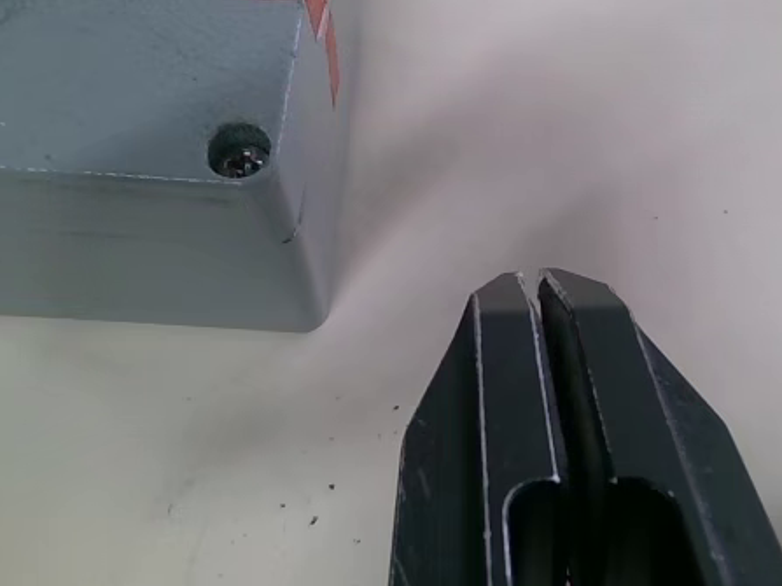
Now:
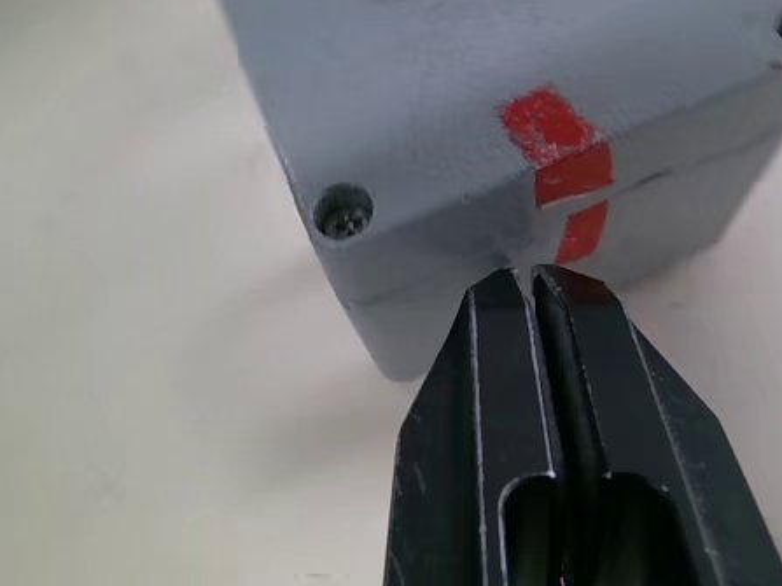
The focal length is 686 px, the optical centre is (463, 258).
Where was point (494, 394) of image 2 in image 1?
on the gripper
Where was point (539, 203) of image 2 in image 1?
moved
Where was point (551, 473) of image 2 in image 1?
on the gripper
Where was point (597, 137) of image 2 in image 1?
moved
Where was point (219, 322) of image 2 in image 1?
out of view
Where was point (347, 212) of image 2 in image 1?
moved
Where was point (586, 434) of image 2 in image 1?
on the gripper
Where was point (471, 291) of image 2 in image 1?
on the gripper
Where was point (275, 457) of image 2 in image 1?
out of view
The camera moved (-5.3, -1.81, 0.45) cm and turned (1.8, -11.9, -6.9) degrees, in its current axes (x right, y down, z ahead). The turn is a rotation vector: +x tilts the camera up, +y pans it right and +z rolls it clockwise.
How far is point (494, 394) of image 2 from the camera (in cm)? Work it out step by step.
In image 1: it moves with the camera, so can't triangulate
Depth by eye ~ 7.2 cm
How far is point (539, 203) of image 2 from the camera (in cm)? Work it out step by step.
In image 1: it moved, so can't triangulate
Depth by eye ~ 8.5 cm
